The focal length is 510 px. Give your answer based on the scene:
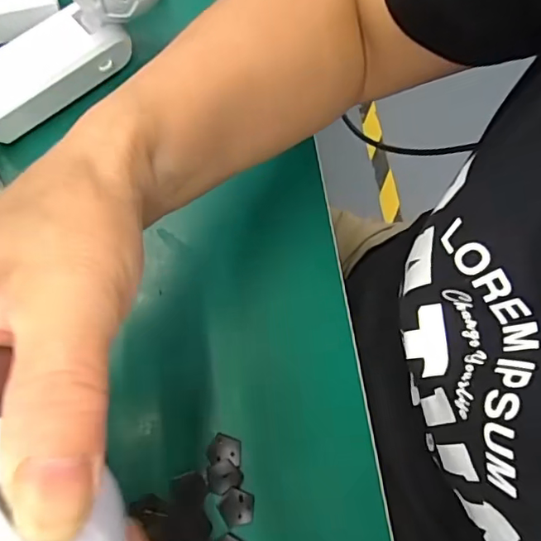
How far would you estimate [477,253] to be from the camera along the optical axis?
21.3 cm

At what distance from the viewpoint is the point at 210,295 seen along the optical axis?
1.014ft

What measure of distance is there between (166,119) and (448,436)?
6.62 inches

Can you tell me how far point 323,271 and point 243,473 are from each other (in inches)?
4.99

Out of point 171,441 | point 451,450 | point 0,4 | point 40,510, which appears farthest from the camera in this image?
point 0,4

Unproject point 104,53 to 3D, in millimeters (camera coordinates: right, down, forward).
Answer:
(-107, -138, 324)

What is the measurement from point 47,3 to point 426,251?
0.941 feet

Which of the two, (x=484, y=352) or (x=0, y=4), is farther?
(x=0, y=4)

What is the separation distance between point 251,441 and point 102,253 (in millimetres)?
182

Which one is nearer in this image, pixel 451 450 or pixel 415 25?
pixel 451 450

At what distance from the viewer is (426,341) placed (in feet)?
0.763

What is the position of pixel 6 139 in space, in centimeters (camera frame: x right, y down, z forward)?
(-16.8, -8.3, 31.3)

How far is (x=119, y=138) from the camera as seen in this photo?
16.5 cm

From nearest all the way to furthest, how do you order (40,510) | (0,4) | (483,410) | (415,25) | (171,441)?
(40,510), (483,410), (415,25), (171,441), (0,4)

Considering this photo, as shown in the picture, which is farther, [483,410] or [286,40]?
[286,40]

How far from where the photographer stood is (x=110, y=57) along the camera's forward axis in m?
0.330

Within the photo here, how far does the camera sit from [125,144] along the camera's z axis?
0.541ft

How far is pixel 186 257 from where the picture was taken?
1.008 feet

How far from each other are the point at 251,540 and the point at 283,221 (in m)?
0.179

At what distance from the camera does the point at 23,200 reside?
134 mm

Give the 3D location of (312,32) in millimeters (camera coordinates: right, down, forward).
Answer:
(17, -105, 236)

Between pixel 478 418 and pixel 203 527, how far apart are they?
0.491 feet

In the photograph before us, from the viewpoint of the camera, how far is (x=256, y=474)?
26.9 cm
